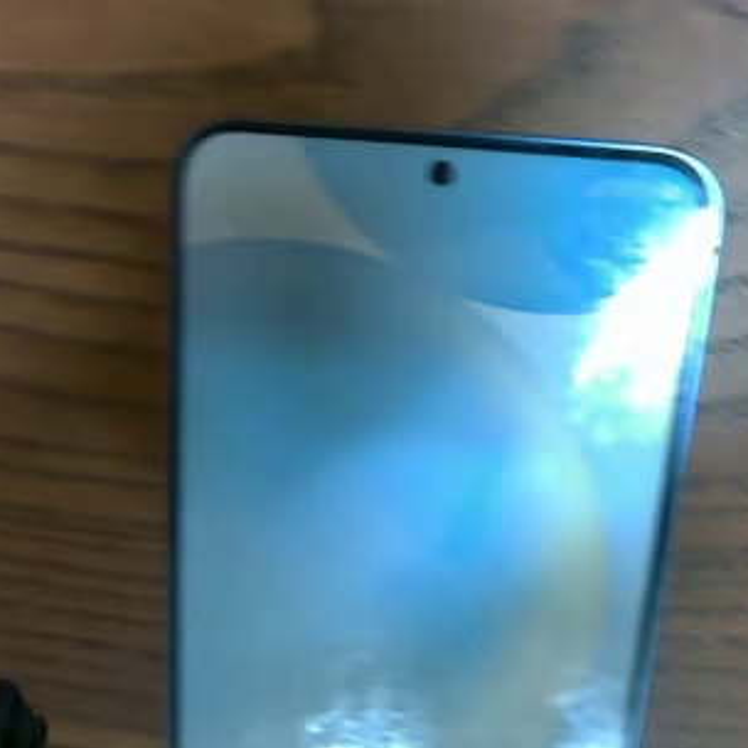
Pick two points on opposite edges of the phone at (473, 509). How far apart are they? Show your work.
Real size ≈ 7.4 cm
Endpoints: (173, 503), (668, 514)
Apparent size = √((668 − 173)² + (514 − 503)²) = 495 px
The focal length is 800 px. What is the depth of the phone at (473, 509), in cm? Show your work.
Distance = focal length × real size / apparent size = 800 × 7.4 / 495 = 12.0 cm
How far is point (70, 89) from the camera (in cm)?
11.8
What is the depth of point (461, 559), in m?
0.121
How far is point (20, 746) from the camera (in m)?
0.094
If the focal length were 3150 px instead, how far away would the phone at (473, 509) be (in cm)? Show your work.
Distance = focal length × real size / apparent size = 3150 × 7.4 / 495 = 47.1 cm
